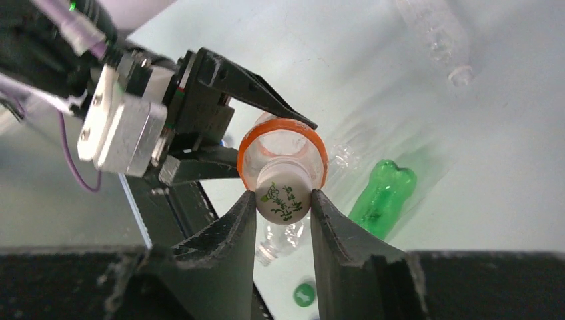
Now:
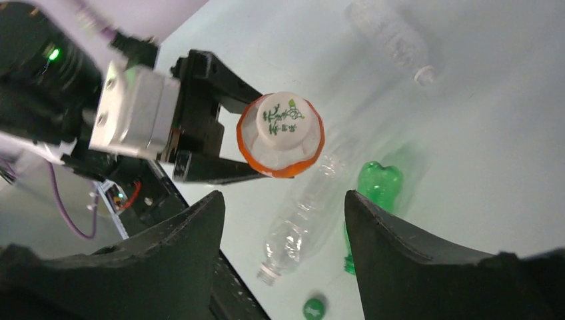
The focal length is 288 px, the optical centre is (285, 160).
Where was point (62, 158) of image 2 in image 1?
[71, 108]
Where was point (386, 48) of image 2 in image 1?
[425, 38]
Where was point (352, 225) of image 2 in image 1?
on the gripper
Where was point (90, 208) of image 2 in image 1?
hidden
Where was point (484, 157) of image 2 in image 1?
[505, 172]
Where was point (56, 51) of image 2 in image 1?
moved
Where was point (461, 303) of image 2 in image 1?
on the gripper
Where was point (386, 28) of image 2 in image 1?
[428, 15]
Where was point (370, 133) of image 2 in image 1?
[390, 127]
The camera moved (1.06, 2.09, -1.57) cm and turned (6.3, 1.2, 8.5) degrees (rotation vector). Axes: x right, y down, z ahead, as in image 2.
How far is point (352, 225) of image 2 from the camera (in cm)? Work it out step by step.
Same point in image 1: it moves with the camera, so can't triangulate
Depth by eye ~ 12.8 cm
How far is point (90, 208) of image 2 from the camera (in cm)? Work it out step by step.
Same point in image 1: hidden, so can't triangulate
Depth by eye ~ 57.4 cm
